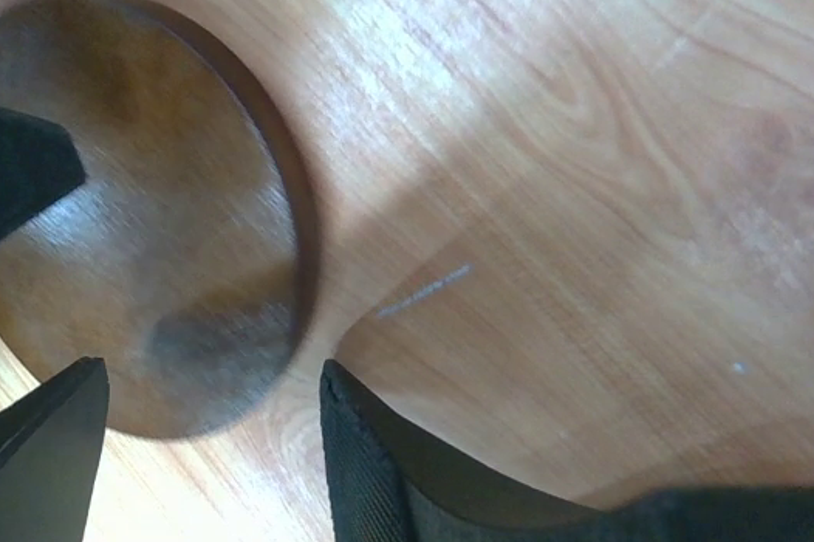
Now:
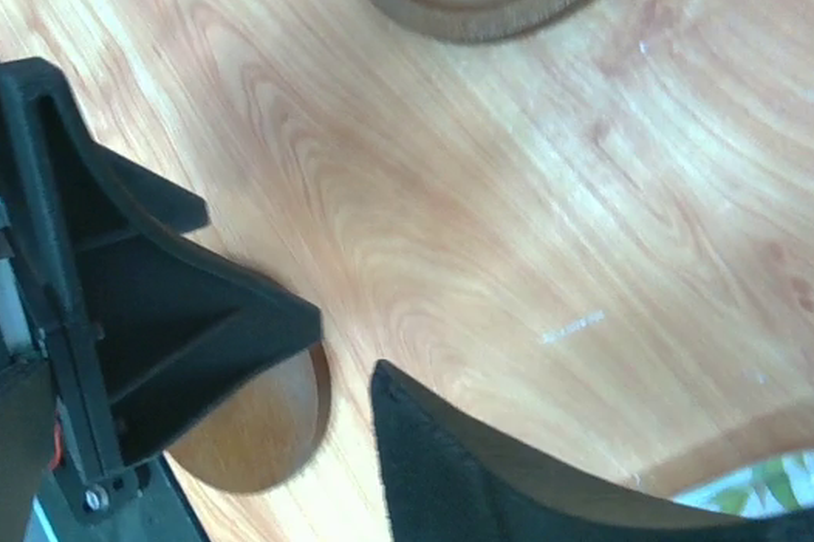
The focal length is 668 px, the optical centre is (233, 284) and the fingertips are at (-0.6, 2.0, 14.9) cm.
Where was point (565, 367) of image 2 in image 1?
[419, 357]
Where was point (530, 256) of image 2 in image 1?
[340, 174]
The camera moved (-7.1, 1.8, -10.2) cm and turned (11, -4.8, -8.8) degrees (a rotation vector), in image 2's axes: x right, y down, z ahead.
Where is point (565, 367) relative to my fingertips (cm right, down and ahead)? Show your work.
In image 1: (419, 357)
Lens distortion: small
Without the rotation = (419, 357) rotated by (-11, 4.8, 8.8) degrees = (466, 530)
Parallax in y = 530 − 367 = 163 px
Pixels from centre = 530 − 284 = 246 px
Depth = (focal length × move down − pixels from centre × move ahead) / parallax = (668 × 1.8 − 246 × (-10.2)) / 163 = (1202.4 − (-2509.2)) / 163 = 3711.6 / 163 = 22.8 cm
Right of the camera = (x − centre x) × depth / focal length = (565 − 233) × 22.8 / 668 = 11.3 cm
Down from the camera = (y − centre y) × depth / focal length = (367 − 284) × 22.8 / 668 = 2.8 cm
From the fingertips = (right, down, depth) − fingertips = (11.3, 2.8, 22.8) − (-0.6, 2.0, 14.9) = (11.9, 0.8, 7.9) cm
Would the fingertips close on that exact spot? no
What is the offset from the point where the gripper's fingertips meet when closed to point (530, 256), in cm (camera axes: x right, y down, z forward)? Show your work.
In image 1: (340, 174)
Lens distortion: small
Without the rotation = (340, 174) rotated by (-11, 4.8, 8.8) degrees = (403, 324)
Parallax in x = 403 − 530 = -127 px
Pixels from centre = 403 − 233 = 170 px
Depth = (focal length × move right − pixels from centre × move ahead) / parallax = (668 × (-7.1) − 170 × (-10.2)) / (-127) = (-4742.8 − (-1734)) / (-127) = -3008.8 / (-127) = 23.7 cm
Right of the camera = (x − centre x) × depth / focal length = (530 − 233) × 23.7 / 668 = 10.5 cm
Down from the camera = (y − centre y) × depth / focal length = (256 − 284) × 23.7 / 668 = -1.0 cm
From the fingertips = (right, down, depth) − fingertips = (10.5, -1.0, 23.7) − (-0.6, 2.0, 14.9) = (11.1, -3.0, 8.8) cm
Would the fingertips close on that exact spot? no
